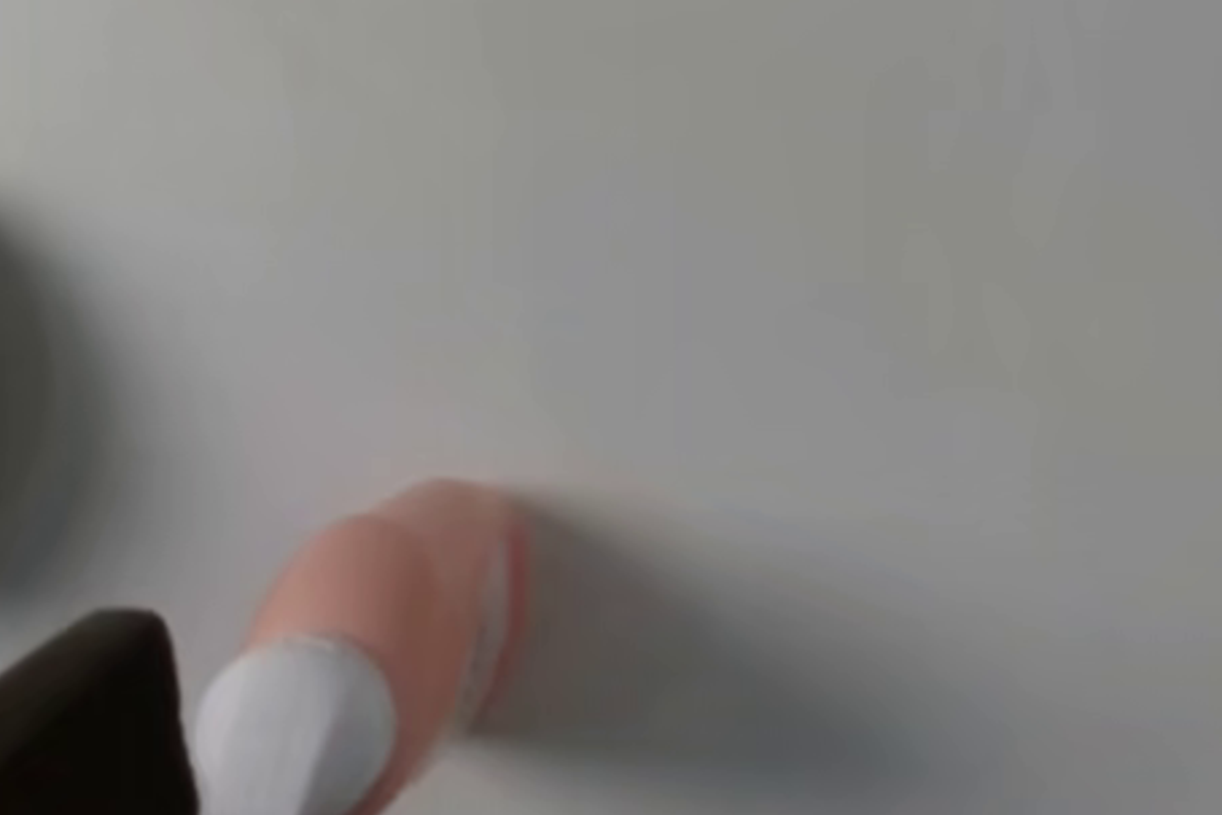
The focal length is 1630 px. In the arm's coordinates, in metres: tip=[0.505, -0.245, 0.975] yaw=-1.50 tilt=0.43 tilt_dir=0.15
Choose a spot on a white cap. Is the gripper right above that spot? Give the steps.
White cap: at (300, 722)
Where the gripper would land: (774, 410)
Gap right in the image ≈ -0.073 m
Gap up in the image ≈ -0.040 m
Image right, in the arm's axes = (cos(yaw), sin(yaw)) = (cos(-1.50), sin(-1.50)) = (0.071, -0.997)
Image up, in the arm's axes = (-sin(yaw), cos(yaw)) = (0.997, 0.071)
Move = gap right × image right + gap up × image up = -0.073 × (0.071, -0.997) + (-0.040) × (0.997, 0.071) = (-0.045, 0.070) m
New position = tip + move = (0.505, -0.245) + (-0.045, 0.070) = (0.460, -0.175) m
Distance to move = √((-0.045)² + 0.070²) = 0.083 m
Lined up (within 0.02 m)? 0.083 ≥ 0.02, so no
